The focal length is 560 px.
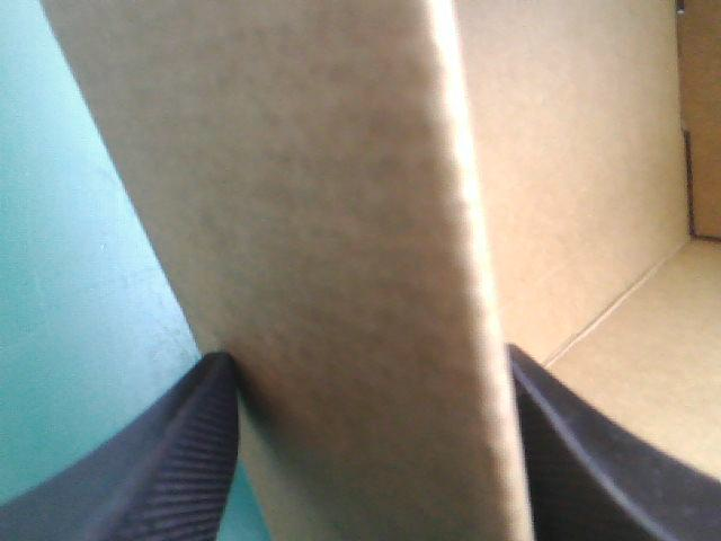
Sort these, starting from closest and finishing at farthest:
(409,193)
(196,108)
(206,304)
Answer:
(409,193) < (196,108) < (206,304)

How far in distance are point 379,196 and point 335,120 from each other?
1.1cm

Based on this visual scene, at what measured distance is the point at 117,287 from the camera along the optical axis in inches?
13.78

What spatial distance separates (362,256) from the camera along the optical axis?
0.07m

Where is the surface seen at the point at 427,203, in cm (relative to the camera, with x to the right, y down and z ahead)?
(0.8, -0.4, 6.2)

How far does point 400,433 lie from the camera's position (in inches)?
3.30

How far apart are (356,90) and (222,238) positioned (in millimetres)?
47

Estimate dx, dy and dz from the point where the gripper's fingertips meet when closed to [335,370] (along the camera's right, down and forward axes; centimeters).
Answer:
(-0.5, -1.1, -3.0)

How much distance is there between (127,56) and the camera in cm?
9.7

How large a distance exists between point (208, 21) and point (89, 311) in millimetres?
308

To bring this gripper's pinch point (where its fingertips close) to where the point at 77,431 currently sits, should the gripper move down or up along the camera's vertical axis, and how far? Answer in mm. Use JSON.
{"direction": "down", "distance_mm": 75}

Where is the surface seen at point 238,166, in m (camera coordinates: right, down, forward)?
(-0.018, -0.012, 0.085)

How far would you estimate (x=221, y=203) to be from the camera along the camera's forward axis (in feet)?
0.31

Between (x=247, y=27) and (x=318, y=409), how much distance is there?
0.213ft

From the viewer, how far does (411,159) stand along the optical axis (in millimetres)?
61

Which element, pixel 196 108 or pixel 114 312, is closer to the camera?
pixel 196 108

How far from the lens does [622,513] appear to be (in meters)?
0.06

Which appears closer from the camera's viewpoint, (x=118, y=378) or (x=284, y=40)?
(x=284, y=40)

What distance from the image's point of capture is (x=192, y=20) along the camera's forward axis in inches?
3.07

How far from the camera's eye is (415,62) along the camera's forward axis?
56 millimetres

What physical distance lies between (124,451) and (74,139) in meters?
0.34

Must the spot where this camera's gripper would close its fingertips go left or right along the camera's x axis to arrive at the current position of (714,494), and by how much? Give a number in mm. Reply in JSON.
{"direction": "right", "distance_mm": 40}

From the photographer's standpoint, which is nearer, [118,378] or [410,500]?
[410,500]

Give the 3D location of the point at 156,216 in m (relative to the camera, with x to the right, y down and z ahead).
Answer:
(-0.043, -0.006, 0.121)

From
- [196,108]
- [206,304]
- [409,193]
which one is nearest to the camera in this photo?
[409,193]

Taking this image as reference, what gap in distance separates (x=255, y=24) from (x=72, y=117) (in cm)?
36.0

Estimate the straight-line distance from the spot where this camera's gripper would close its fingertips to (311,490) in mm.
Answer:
25
